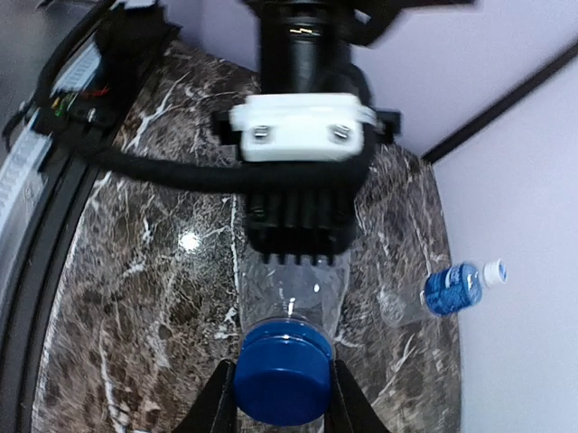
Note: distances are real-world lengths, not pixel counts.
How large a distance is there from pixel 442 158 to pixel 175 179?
86.0 centimetres

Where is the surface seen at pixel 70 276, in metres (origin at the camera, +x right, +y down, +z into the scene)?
(-0.227, 0.064, 0.279)

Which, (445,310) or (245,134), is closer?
(245,134)

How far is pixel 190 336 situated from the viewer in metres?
0.32

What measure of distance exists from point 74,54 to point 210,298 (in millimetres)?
446

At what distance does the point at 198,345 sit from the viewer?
32.0 centimetres

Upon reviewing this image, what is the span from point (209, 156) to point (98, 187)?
0.17 metres

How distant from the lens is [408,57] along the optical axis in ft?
1.83

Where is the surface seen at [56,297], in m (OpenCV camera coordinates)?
(-0.238, 0.085, 0.262)

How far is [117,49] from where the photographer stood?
0.30 metres

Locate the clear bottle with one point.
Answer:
(291,293)

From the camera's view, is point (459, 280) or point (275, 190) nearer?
point (275, 190)

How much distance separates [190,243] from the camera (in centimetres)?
36.7

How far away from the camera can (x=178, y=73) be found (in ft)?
1.55

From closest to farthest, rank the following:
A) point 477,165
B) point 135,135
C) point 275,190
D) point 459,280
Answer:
1. point 275,190
2. point 459,280
3. point 135,135
4. point 477,165

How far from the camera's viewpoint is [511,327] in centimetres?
47.4

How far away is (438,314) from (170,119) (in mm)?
483

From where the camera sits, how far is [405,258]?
55.4cm
